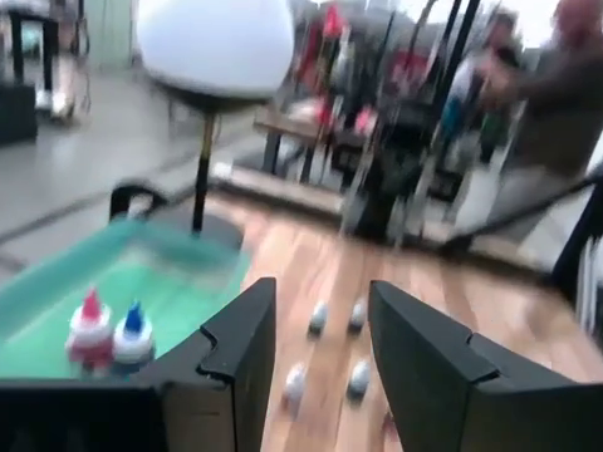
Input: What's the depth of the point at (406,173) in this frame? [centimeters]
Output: 59.2 cm
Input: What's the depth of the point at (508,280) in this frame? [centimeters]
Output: 77.5 cm
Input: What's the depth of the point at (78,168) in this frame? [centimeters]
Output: 290.3 cm
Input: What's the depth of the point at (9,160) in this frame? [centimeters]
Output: 279.8 cm
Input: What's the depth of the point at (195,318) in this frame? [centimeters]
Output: 46.5 cm
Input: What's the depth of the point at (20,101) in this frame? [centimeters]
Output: 306.4 cm
